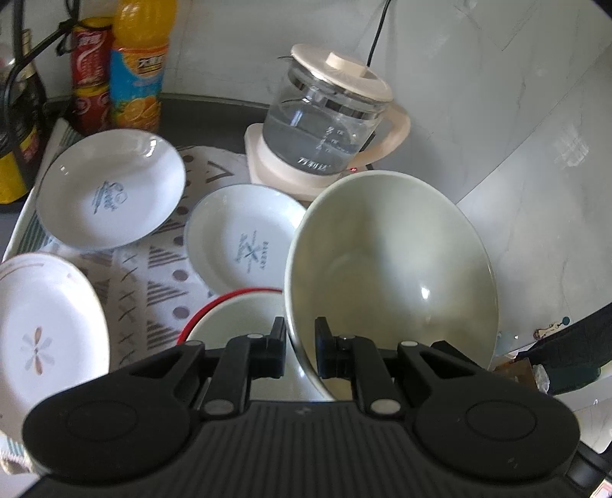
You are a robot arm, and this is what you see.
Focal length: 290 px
Operator: Depth reading at point <332, 104>? A rough figure will do.
Robot: 12 in.
Operator: Point <332, 104> from point <243, 298>, distance? A rough figure will do.
Robot: 9 in.
Operator: Work out which of point <406, 229> and point <277, 158> is closer to the camera.
Robot: Point <406, 229>.
Operator: If I'm looking through this camera, how far away is point <243, 298>? A rough figure will do.
Robot: 8 in.
Operator: Looking at this photo, what's the depth of point <374, 309>? A rough figure will do.
Robot: 8 in.
Operator: What distance is point <310, 62> from the camera at? A rough figure will do.
Robot: 11 in.
